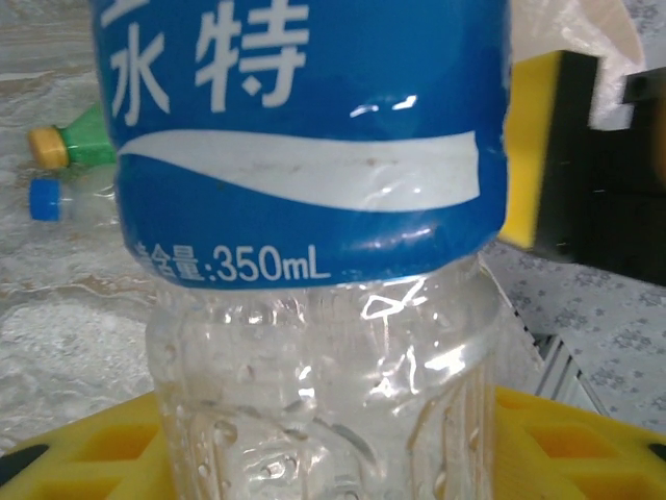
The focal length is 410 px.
> I want to know how far pixel column 32, row 170 is from the camera. Use inches. A rough figure will do.
13 in.
> which of pixel column 54, row 119 and pixel column 141, row 427 does the camera see from farther away
Pixel column 54, row 119.
> the depth at pixel column 281, row 97, in inches? A rough figure will do.
2 in.
> How far into the scene is pixel column 187, row 209, counting from the camera, in inches? A rough figure will do.
2 in.
